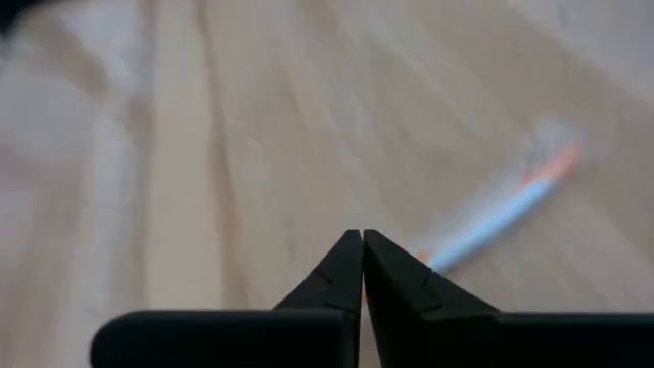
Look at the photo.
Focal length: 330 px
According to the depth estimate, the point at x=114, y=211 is 0.18 metres from the camera.
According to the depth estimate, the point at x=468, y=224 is 0.13 metres from the camera.
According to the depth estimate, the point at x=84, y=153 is 0.22 metres from the camera.
